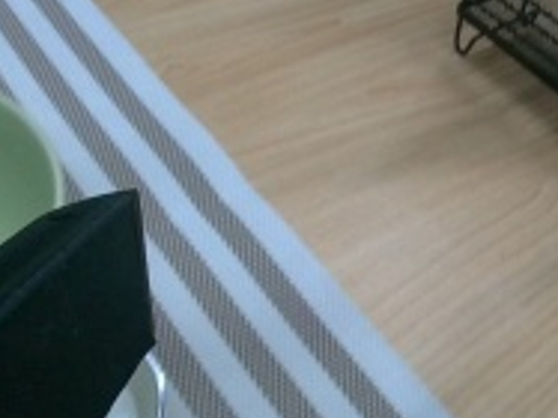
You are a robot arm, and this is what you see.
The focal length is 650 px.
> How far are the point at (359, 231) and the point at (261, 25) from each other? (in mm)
The distance is about 148mm.
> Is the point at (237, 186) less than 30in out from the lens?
yes
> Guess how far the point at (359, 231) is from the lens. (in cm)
The depth is 28cm.
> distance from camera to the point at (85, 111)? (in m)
It's roughly 0.31m from the lens.
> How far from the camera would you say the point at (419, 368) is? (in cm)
The depth is 24cm.
